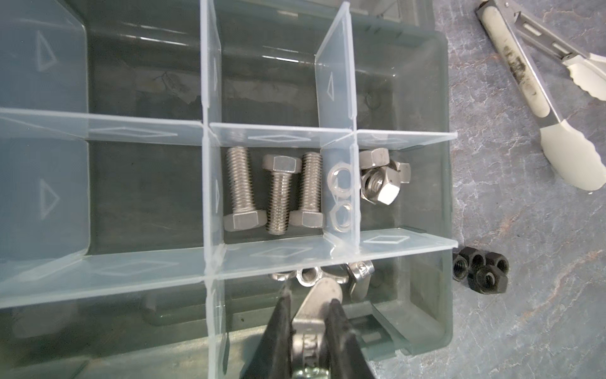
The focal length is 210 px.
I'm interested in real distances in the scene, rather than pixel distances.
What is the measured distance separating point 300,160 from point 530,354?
1.084ft

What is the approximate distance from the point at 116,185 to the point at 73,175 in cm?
1.8

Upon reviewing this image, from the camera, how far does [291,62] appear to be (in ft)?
0.503

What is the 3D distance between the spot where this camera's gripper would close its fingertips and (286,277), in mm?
61

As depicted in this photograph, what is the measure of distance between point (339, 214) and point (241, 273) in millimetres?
63

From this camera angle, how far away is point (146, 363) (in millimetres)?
133

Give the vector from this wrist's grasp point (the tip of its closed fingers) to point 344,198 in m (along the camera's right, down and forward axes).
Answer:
(0.021, -0.045, 0.029)

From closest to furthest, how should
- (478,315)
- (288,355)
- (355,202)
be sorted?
(288,355)
(355,202)
(478,315)

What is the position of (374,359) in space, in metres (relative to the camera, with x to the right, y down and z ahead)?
(0.039, 0.096, 0.126)

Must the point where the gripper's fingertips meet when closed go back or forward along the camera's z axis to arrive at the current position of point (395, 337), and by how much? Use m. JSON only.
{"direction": "forward", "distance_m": 0.044}

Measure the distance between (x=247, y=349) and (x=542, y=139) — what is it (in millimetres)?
350

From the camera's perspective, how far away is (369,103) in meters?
0.175

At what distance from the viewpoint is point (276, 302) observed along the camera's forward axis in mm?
153

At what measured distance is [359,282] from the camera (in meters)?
0.161

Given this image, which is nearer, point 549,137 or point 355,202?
point 355,202

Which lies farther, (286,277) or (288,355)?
(286,277)

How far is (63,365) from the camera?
0.119 meters

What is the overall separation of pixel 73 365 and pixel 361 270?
0.587ft

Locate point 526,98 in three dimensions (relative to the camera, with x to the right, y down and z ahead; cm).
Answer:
(22.8, -8.8, 22.2)

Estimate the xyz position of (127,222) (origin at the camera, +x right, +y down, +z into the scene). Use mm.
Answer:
(-110, 20, 127)

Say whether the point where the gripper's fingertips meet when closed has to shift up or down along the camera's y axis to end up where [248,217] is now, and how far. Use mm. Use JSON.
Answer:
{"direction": "up", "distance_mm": 34}

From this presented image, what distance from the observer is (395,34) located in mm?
138

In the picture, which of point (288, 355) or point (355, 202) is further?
point (355, 202)

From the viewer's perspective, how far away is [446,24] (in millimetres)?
204

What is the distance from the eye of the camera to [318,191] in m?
0.147

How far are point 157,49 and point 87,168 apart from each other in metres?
0.078

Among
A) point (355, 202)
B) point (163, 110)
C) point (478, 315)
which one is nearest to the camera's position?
point (355, 202)
